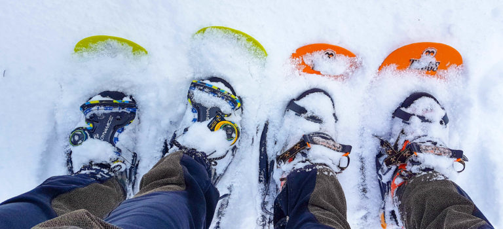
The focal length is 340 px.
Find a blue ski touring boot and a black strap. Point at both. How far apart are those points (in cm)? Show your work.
Blue ski touring boot: at (209, 124), depth ≈ 71.8 cm
Black strap: at (417, 149), depth ≈ 67.9 cm
Offset in the image plane ≈ 41.8 cm
Depth offset = 71.8 − 67.9 = 3.9 cm
Distance = √(offset in the image plane² + depth offset²) = √(41.8² + 3.9²) = 42.0 cm
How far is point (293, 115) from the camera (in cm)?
76.9
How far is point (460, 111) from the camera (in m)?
0.776
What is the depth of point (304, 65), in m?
0.773
